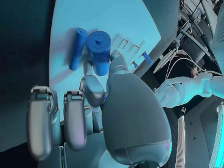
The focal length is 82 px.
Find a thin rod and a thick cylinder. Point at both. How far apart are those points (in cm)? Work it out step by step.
Thin rod: pixel (78, 48), depth ≈ 9.6 cm
Thick cylinder: pixel (100, 50), depth ≈ 10.3 cm
Gap across the image ≈ 2.7 cm
Depth gap = 10.3 - 9.6 = 0.7 cm
Straight-line distance = √(gap across the image² + depth gap²) = √(2.7² + 0.7²) = 2.8 cm
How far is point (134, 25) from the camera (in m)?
0.144
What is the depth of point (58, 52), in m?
0.097
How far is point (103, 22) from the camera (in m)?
0.106
